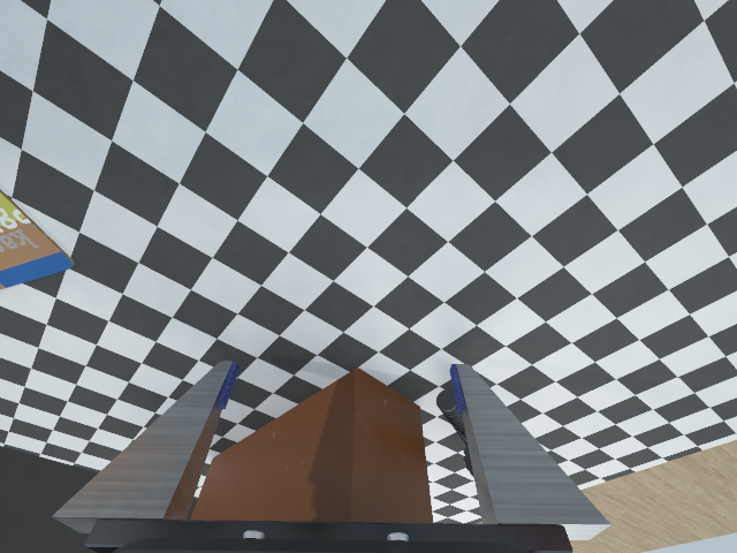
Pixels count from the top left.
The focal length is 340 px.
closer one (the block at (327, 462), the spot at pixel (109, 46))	the spot at pixel (109, 46)
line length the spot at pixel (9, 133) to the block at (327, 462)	5 inches
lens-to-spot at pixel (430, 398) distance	6 inches
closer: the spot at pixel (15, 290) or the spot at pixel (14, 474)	the spot at pixel (15, 290)
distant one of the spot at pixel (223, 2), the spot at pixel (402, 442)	the spot at pixel (402, 442)
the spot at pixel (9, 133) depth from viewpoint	3 inches
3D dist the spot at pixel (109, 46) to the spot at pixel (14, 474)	19 inches
